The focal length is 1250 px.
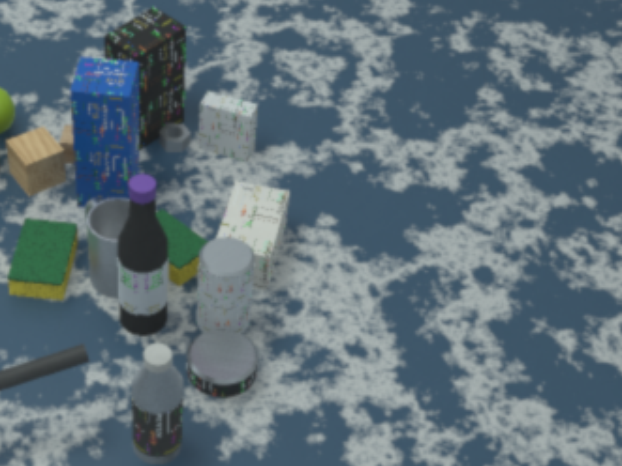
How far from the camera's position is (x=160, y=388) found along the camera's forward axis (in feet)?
4.33

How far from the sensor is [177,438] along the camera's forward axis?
1.40m

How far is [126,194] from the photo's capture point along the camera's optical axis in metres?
1.66

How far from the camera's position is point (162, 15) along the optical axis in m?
1.72

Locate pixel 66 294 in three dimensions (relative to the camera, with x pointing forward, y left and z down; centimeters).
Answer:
(157.6, 31.1, 7.7)

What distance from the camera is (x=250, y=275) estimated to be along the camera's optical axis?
4.875 feet

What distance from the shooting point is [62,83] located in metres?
1.87

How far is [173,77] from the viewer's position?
1.75 metres

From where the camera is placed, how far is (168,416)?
4.422 feet

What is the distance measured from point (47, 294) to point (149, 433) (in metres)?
0.29

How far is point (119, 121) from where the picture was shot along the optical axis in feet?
5.17

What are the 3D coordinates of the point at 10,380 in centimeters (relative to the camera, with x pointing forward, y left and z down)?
(134.2, 32.9, 16.1)

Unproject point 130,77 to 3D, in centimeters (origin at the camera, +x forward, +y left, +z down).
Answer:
(157.1, 22.6, -19.5)
